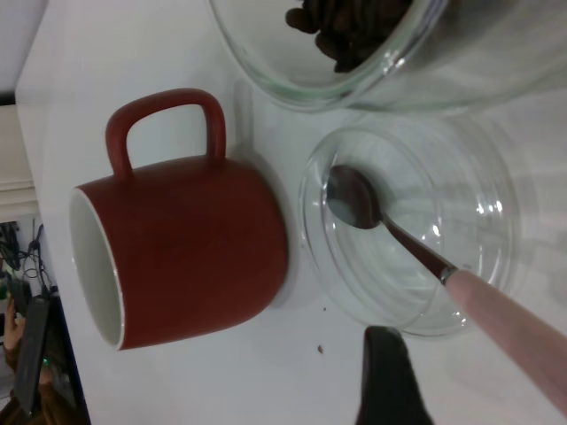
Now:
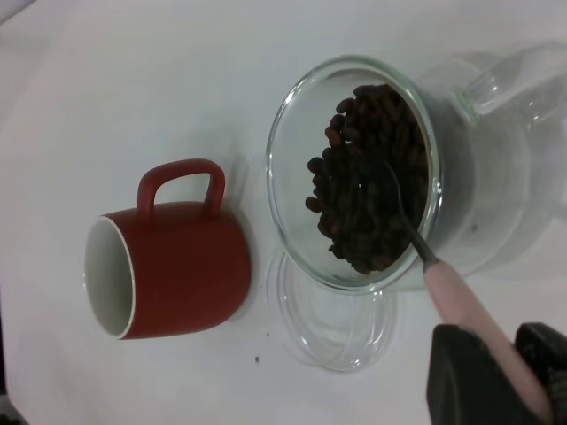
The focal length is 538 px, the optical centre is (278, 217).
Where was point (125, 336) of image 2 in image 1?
[125, 344]
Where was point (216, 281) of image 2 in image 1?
[236, 245]
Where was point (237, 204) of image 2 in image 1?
[251, 147]
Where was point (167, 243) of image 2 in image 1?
[156, 203]
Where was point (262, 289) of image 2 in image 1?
[304, 248]
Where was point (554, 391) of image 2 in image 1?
on the gripper
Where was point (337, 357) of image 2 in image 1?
[425, 312]
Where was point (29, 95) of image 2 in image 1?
[47, 130]
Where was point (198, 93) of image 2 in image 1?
[181, 29]
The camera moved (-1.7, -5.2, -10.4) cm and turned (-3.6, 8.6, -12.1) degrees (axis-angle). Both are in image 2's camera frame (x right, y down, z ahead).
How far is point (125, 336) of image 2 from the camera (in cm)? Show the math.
Same point in image 1: (125, 344)
Lens distortion: small
Corrected for the turn = (125, 344) rotated by (3.6, -8.6, 12.1) degrees = (15, 270)
Parallax in x = 15 − 125 = -110 px
Pixels from centre = 15 − 278 = -263 px
Depth = (focal length × move right − pixels from centre × move ahead) ÷ parallax = (538 × (-1.7) − (-263) × (-10.4)) ÷ (-110) = (-914.6 − 2735.2) ÷ (-110) = -3649.8 ÷ (-110) = 33.2 cm
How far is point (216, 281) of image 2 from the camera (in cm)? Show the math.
Same point in image 1: (236, 245)
Lens distortion: small
Corrected for the turn = (236, 245) rotated by (3.6, -8.6, 12.1) degrees = (152, 193)
Parallax in y = 193 − 281 = -88 px
Pixels from centre = 193 − 217 = -24 px
Depth = (focal length × move down − pixels from centre × move ahead) ÷ parallax = (538 × (-5.2) − (-24) × (-10.4)) ÷ (-88) = (-2797.6 − 249.6) ÷ (-88) = -3047.2 ÷ (-88) = 34.6 cm
